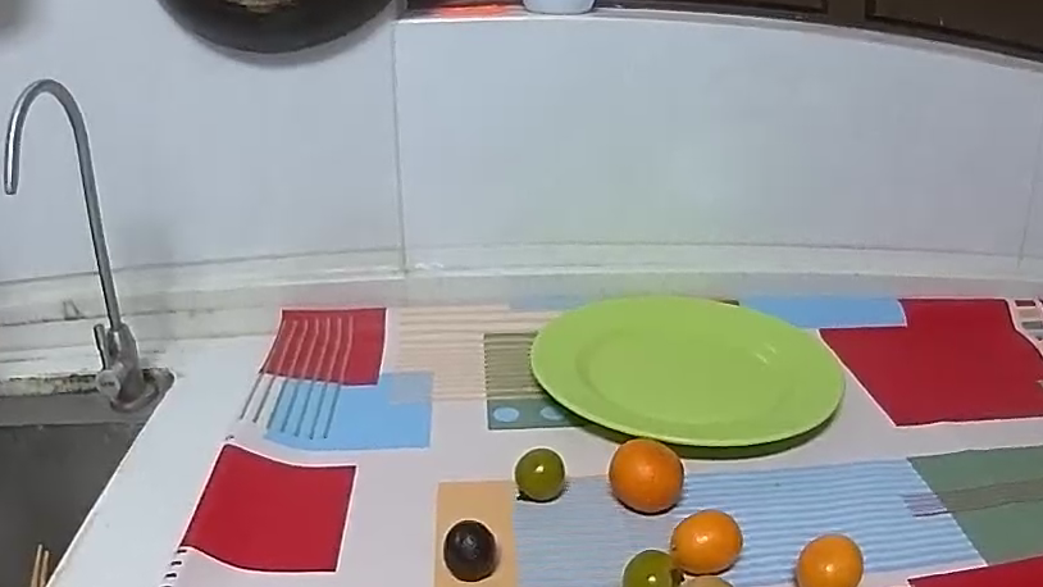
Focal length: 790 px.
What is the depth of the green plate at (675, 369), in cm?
54.7
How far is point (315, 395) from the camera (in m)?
0.528
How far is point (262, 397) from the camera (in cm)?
50.6
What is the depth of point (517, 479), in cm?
42.1
